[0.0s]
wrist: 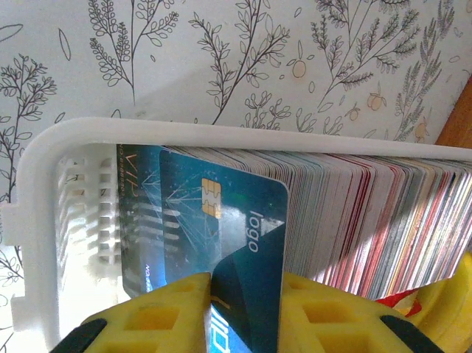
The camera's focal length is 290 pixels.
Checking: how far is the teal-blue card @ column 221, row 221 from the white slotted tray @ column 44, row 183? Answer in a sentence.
Going straight from the teal-blue card @ column 221, row 221 to the white slotted tray @ column 44, row 183 covers 2 in.
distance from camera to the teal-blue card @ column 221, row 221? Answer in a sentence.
The estimated depth of the teal-blue card @ column 221, row 221 from the camera is 3 in.
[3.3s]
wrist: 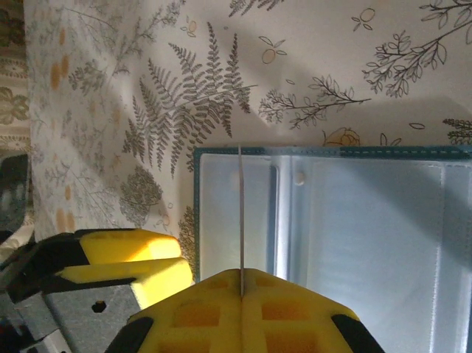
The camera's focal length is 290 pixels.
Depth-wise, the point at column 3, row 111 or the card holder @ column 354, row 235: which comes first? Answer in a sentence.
When the point at column 3, row 111 and the card holder @ column 354, row 235 are compared by distance to the camera, the closer is the card holder @ column 354, row 235.
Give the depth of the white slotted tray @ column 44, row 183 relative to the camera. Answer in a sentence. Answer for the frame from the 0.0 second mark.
The image puts the white slotted tray @ column 44, row 183 at a depth of 3 in.
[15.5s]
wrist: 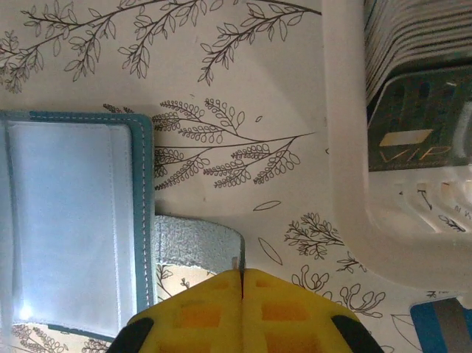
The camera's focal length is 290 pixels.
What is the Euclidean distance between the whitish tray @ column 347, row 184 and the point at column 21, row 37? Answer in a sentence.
The point at column 21, row 37 lies at a distance from the whitish tray @ column 347, row 184 of about 6 in.
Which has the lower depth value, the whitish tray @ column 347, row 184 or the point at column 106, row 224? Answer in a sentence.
Of the two, the whitish tray @ column 347, row 184 and the point at column 106, row 224, the one nearest the camera is the whitish tray @ column 347, row 184.
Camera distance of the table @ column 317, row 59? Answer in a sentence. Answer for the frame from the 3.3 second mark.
As far as I can tell, the table @ column 317, row 59 is 5 in from the camera.
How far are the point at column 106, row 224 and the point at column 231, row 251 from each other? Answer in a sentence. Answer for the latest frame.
The direct distance between the point at column 106, row 224 and the point at column 231, row 251 works out to 2 in.
